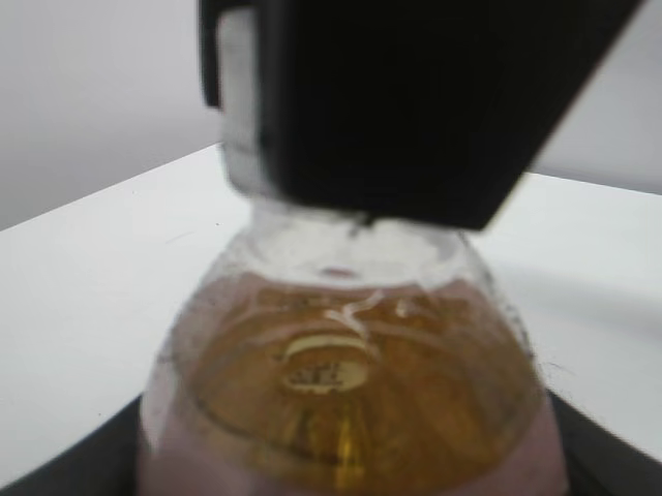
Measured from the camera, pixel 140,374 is 11.1 in away.
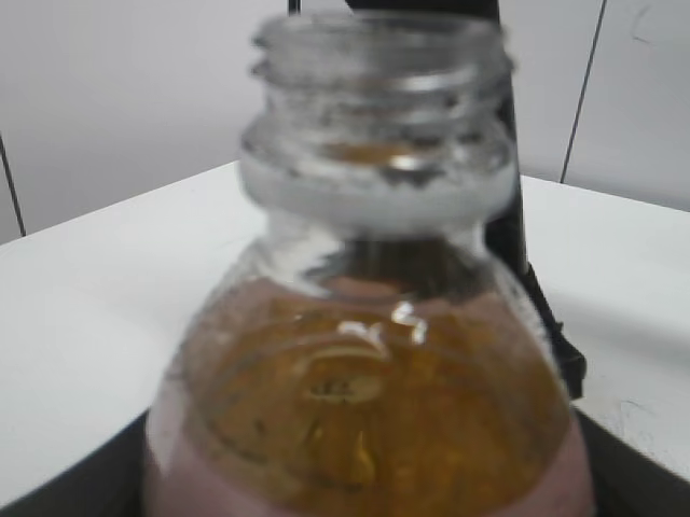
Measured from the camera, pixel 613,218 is 19.6 in away.
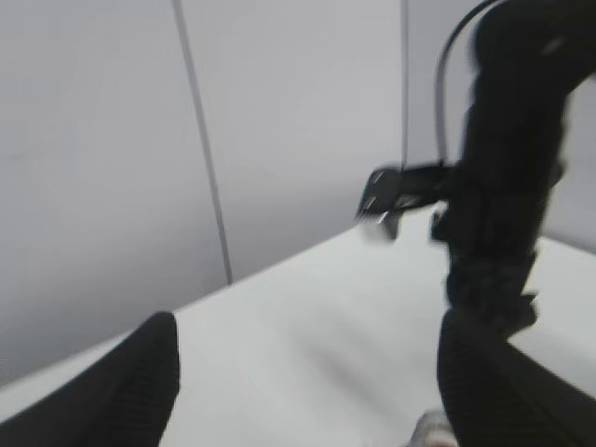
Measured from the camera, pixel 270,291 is 25.3 in away.
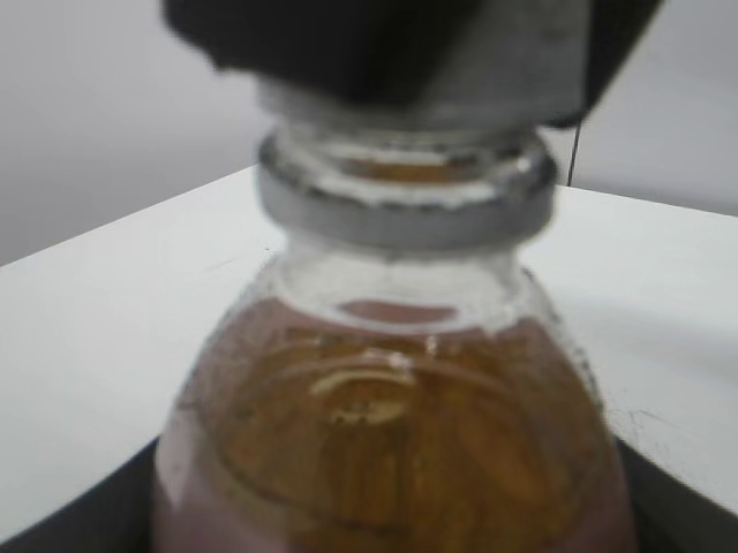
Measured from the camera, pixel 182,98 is 26.5 in away.
